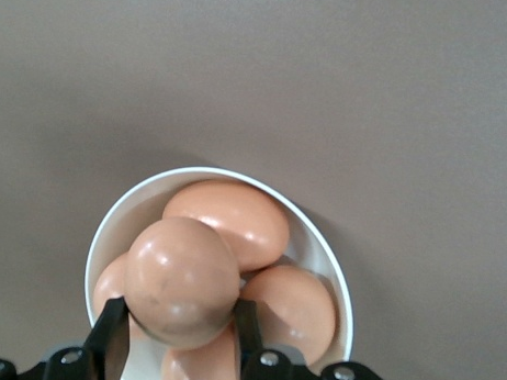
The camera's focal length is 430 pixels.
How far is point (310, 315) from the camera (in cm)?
16.6
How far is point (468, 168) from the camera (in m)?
0.18
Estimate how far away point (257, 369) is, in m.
0.11
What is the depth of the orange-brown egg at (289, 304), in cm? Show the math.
True span ≈ 3.9 cm
Edge pixels: (271, 268), (317, 359)
Apparent span = √((317 - 271)² + (359 - 268)²) = 102 px
Distance from the camera = focal length × true span / apparent span = 430 × 3.9 / 102 = 16.4 cm
